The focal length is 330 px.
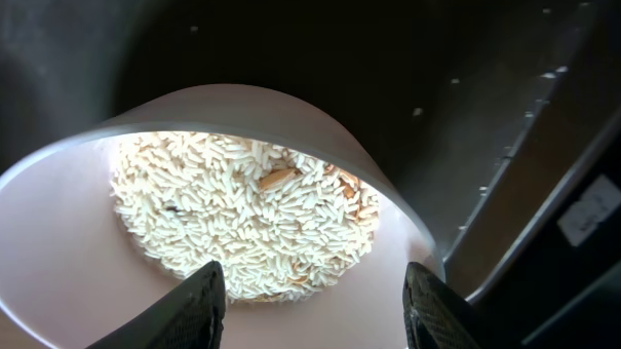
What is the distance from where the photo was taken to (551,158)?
0.403ft

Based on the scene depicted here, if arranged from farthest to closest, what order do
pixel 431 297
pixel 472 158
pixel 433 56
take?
pixel 472 158
pixel 433 56
pixel 431 297

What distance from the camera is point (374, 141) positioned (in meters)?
0.12

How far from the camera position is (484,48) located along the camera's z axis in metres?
0.10

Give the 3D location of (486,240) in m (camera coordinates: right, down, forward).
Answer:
(0.078, 0.029, 0.148)

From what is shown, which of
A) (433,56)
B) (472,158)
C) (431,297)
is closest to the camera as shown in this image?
(431,297)

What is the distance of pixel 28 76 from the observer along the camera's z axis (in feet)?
0.33

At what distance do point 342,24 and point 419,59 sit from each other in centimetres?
2.6

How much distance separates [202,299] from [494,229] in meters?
0.12

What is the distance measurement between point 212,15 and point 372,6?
45 millimetres

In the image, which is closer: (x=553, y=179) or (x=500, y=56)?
(x=500, y=56)

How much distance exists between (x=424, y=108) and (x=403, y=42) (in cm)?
2.4

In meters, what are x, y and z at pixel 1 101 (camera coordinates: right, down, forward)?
(-0.100, -0.024, 0.107)

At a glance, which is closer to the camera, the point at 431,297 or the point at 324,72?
the point at 431,297

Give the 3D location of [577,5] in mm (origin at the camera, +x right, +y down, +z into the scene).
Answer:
(75, -48, 92)

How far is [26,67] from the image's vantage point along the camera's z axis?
100 millimetres

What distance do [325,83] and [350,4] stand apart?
2.4 cm

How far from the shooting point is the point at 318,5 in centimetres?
9.2

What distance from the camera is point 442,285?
7.8 cm

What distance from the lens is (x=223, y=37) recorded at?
0.10m

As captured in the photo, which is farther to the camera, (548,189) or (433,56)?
(548,189)

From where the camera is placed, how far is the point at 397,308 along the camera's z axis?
0.12 meters

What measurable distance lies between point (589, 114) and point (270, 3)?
11.2 cm
